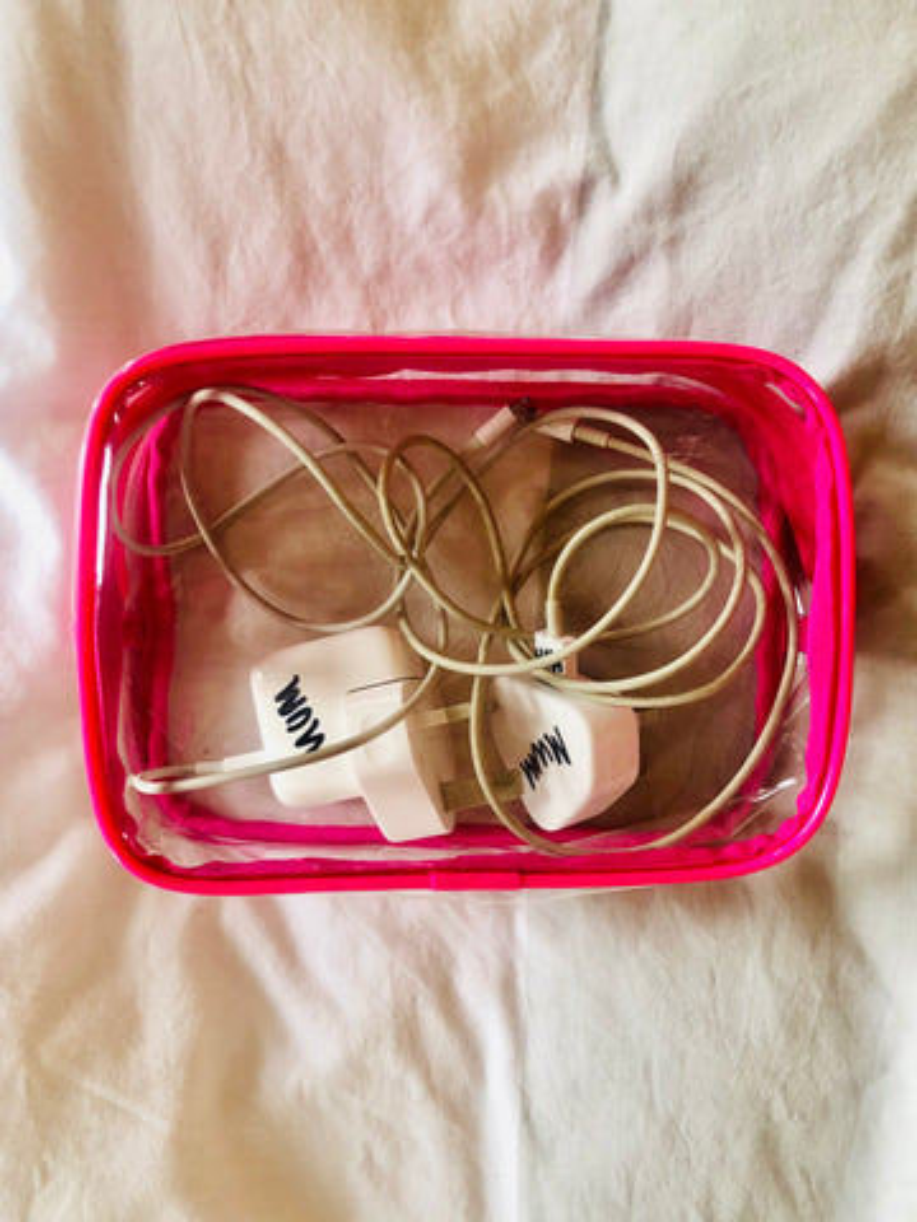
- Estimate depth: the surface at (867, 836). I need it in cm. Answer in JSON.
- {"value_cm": 42.4}
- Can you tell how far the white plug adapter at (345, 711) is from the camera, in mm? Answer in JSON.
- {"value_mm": 403}
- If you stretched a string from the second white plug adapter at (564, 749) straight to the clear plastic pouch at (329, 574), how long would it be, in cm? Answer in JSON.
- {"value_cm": 8.0}
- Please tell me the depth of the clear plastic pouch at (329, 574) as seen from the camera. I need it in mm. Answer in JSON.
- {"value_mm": 427}
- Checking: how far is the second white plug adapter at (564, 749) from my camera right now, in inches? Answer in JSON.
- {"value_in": 15.9}
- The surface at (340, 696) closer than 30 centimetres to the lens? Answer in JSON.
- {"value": false}
